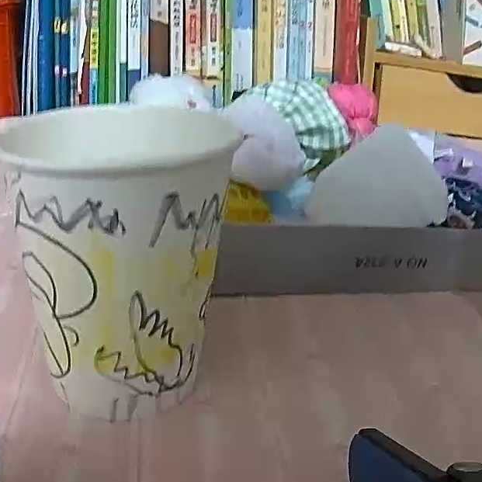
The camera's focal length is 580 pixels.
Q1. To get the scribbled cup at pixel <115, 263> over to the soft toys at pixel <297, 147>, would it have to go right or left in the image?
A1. Right

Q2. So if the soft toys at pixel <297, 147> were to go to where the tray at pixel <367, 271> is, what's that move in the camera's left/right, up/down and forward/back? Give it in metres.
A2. Right 0.02 metres; down 0.07 metres; back 0.05 metres

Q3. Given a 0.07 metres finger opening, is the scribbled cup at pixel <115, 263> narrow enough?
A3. Yes

